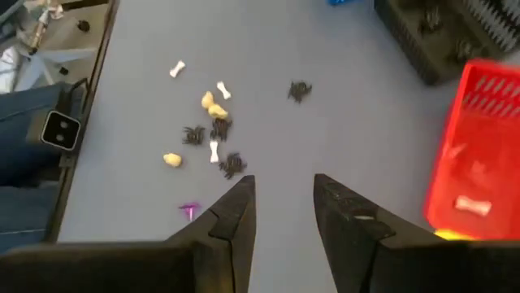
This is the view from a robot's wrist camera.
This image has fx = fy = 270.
pre-approach TCP alignment for the white bone at <221, 86>: 6.1 cm left, 0.5 cm up.
fingertips to the red basket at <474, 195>: 19.1 cm right, 7.5 cm down, 11.8 cm forward.
TCP to the white bone at <221, 86> along tool axis: 25.8 cm.
